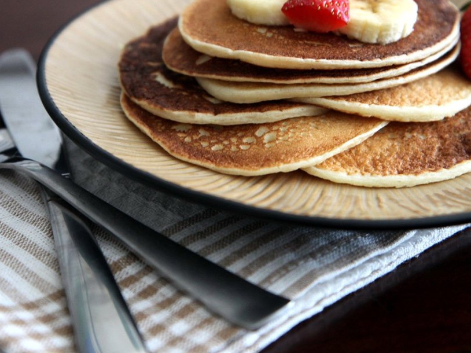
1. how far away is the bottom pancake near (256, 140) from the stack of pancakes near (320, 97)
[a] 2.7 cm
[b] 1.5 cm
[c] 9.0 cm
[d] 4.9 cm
[a]
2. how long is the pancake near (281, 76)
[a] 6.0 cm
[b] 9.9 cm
[b]
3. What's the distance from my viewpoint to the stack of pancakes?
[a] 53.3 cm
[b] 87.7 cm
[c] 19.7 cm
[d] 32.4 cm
[d]
